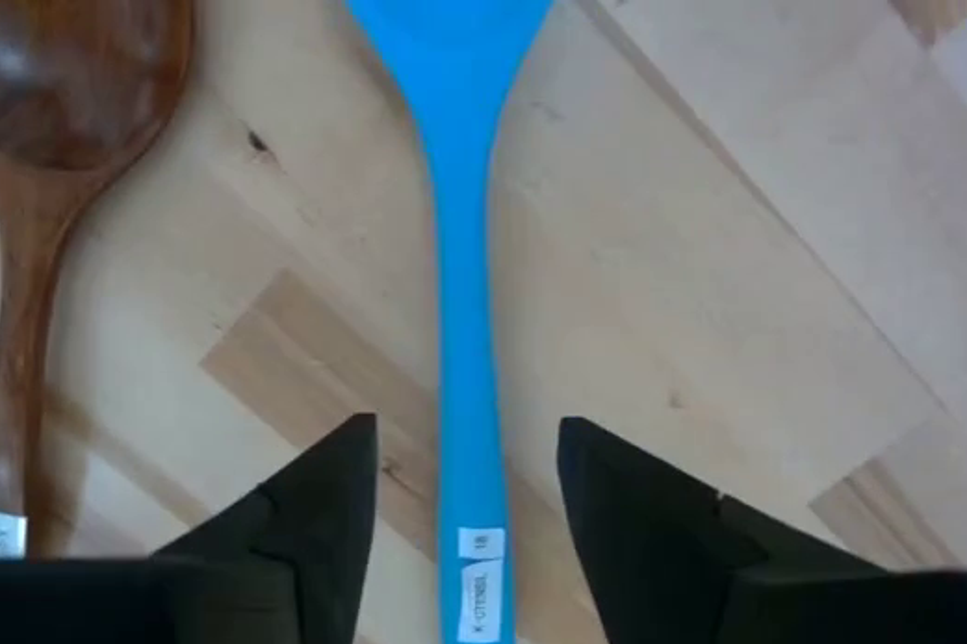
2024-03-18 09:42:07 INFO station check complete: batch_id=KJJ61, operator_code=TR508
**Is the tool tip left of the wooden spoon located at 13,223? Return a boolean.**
false

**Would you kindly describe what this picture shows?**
A blue utensil with white labels on its handle lies between two black gripper fingers on a wooden surface, with part of a brown wooden spoon at the left.

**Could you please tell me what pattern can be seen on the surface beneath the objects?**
Wood grain with diagonal planks

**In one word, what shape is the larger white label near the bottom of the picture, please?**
Rectangular

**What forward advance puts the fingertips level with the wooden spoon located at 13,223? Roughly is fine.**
approx. 49 millimetres

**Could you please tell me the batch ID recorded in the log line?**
The batch ID recorded in the log line is KJJ61.

